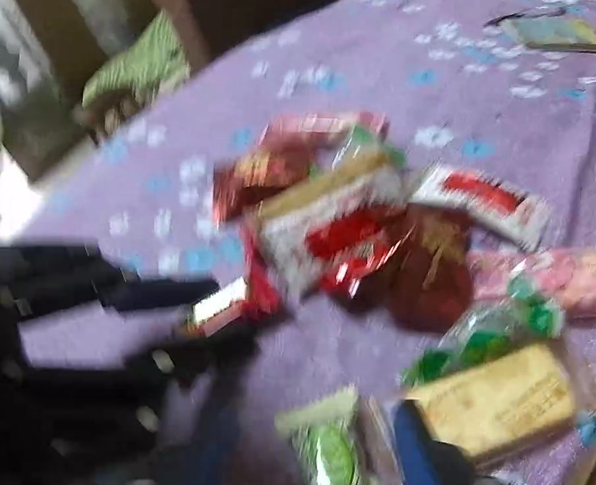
- Need the closer of the point at (183, 390) and the point at (568, 39) to the camera.
A. the point at (183, 390) B. the point at (568, 39)
- A.
- Need the closer of the point at (97, 328) and the point at (165, 229) to the camera.
A. the point at (97, 328) B. the point at (165, 229)
- A.
- Need the closer of the point at (28, 10) and the point at (567, 466) to the camera.
A. the point at (567, 466) B. the point at (28, 10)
- A.
- What depth does the camera see the point at (517, 325) at?
A. 14.0cm B. 8.5cm C. 5.2cm D. 3.2cm
- A.
- Checking: how far is the point at (568, 39) from the point at (165, 229)?
A. 42.6cm B. 11.7cm C. 18.0cm D. 27.7cm
- A.
- Roughly how far is the point at (567, 466) from the point at (517, 325) in the actual scene?
A. 8.6cm B. 6.0cm
- B.
- From the point at (97, 328), how far is the point at (28, 10)?
A. 319.8cm B. 157.7cm C. 1314.8cm D. 648.4cm
- A.
